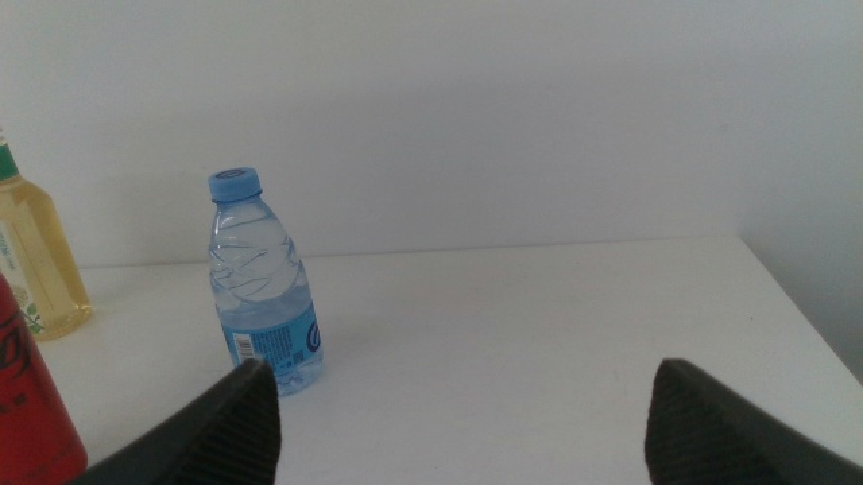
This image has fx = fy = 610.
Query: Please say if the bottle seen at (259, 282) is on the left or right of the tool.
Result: left
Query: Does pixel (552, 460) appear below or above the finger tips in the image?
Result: below
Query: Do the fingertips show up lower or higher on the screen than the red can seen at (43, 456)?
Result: higher
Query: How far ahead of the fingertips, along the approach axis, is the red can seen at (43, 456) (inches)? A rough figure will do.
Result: 7 in
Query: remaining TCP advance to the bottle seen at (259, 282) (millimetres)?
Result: 272 mm
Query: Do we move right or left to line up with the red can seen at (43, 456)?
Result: left
